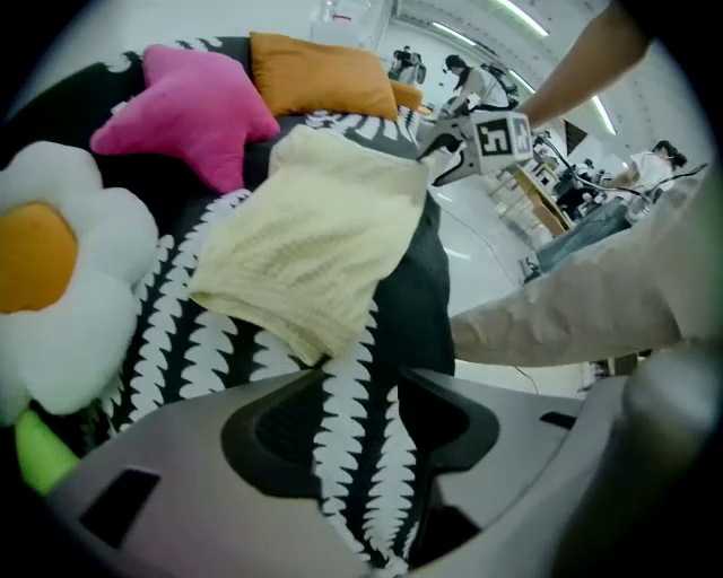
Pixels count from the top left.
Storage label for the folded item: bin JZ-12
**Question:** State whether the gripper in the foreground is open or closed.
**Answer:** open

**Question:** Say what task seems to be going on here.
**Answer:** handling fabric on a bed or couch

**Question:** Guess how far the spot at (311,243) is from the lens. Use cm. Just the number.
**Answer:** 18.4

**Question:** how far is it the spot at (311,243) to pixel (346,225)
Use cm. Just the number.
**Answer:** 5.3

**Question:** I'd like the distance from the camera to pixel (258,376). Use cm. Just the number.
**Answer:** 13.5

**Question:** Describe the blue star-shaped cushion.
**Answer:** The star-shaped cushion is pink, not blue.

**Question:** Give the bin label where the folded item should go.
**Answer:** JZ-12

